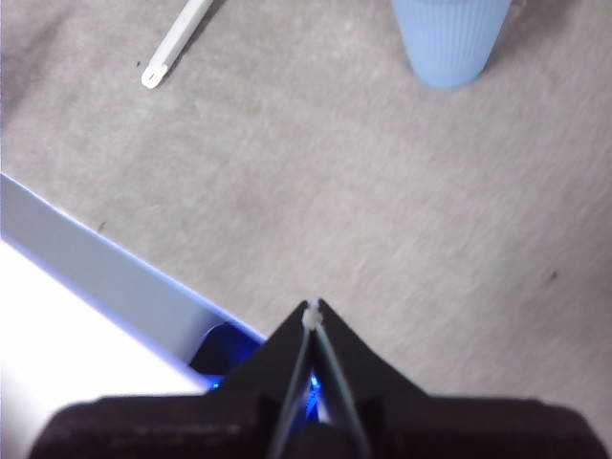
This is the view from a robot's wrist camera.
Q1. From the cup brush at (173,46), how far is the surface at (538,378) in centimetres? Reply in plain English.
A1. Between the cup brush at (173,46) and the surface at (538,378), the distance is 39.2 cm.

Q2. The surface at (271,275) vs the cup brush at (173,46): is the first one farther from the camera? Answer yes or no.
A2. no

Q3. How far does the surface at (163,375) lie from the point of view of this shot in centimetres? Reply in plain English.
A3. The image puts the surface at (163,375) at a depth of 32.7 cm.

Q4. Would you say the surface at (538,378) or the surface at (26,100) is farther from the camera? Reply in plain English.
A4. Between the surface at (538,378) and the surface at (26,100), the object deeper in the scene is the surface at (26,100).

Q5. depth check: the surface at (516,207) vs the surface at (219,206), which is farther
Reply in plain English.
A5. Comparing the surface at (516,207) with the surface at (219,206), the object at greater depth is the surface at (219,206).

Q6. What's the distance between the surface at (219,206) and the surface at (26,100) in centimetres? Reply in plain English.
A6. The real-world distance between the surface at (219,206) and the surface at (26,100) is approximately 25.5 cm.

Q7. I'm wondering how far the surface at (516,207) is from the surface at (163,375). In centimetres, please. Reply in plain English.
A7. distance from the surface at (163,375) to the surface at (516,207) is roughly 28.1 cm

